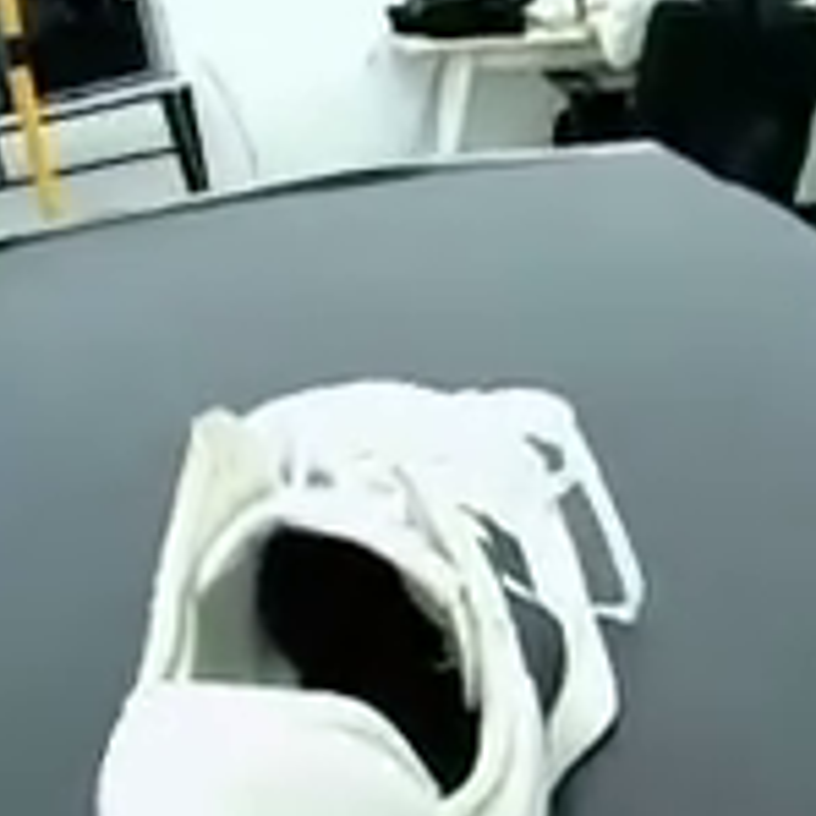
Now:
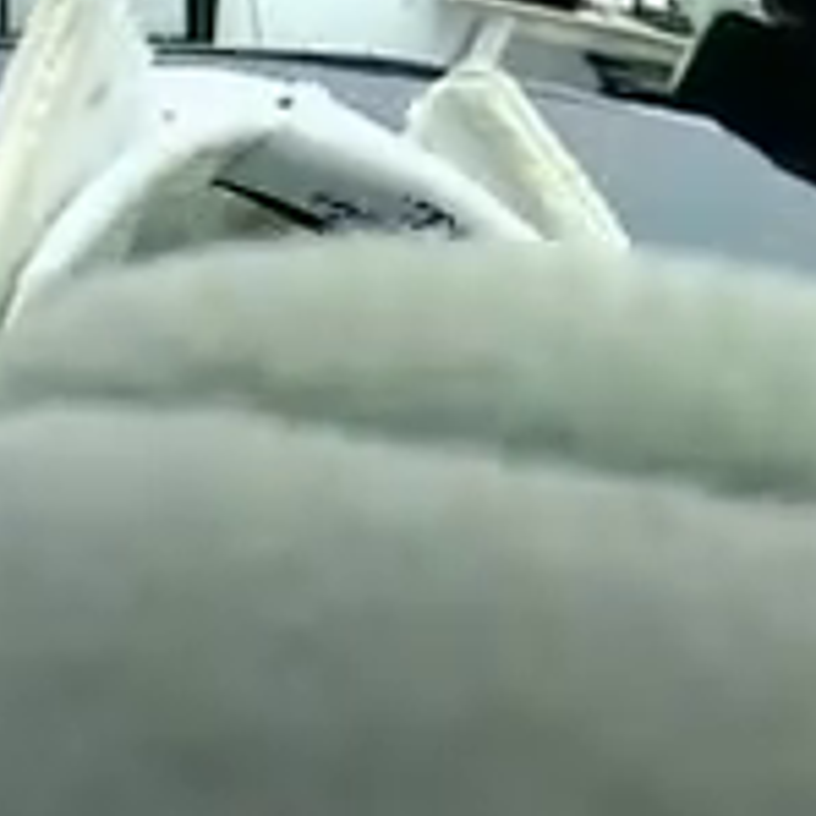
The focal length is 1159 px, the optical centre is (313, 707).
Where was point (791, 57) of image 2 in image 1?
[732, 29]
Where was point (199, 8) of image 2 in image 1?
[180, 120]
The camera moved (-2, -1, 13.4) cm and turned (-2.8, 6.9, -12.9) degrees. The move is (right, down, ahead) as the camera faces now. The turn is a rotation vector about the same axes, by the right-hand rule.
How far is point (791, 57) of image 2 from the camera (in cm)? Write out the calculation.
Match in image 1: (732, 29)
Lens distortion: too large to triangulate
Depth ≈ 180.6 cm
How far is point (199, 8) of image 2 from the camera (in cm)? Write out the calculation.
Match in image 1: (180, 120)
Lens distortion: too large to triangulate
Depth ≈ 242.9 cm
